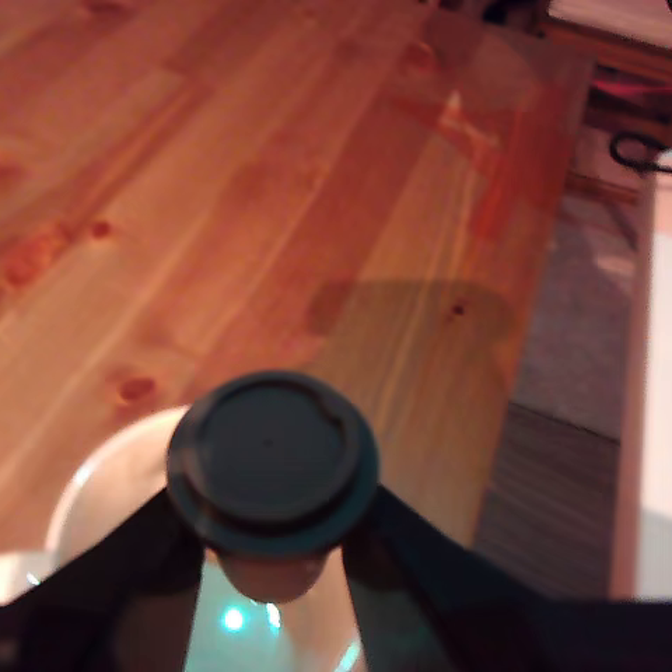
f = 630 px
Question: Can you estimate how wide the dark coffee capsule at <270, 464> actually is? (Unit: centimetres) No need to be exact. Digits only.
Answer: 3

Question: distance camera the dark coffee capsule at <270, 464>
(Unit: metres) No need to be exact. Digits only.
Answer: 0.10

